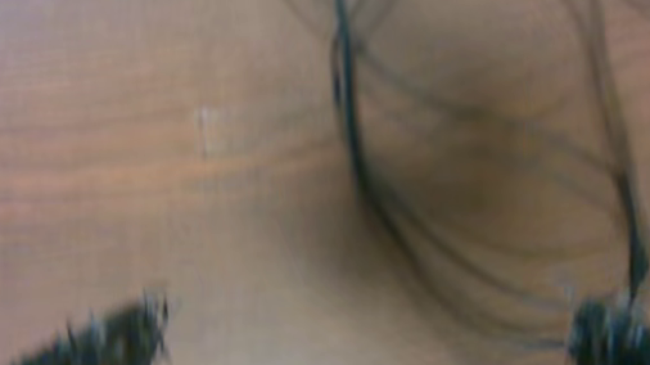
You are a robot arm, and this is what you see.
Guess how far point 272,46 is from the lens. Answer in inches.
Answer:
Close to 11.2 in.
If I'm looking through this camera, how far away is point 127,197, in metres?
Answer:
Depth: 0.256 m.
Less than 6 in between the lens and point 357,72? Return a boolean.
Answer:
False
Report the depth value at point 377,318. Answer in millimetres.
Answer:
I'd estimate 219 mm.
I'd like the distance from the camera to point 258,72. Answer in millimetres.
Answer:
Maybe 279 mm.
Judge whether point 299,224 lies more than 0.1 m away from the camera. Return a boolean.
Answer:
True
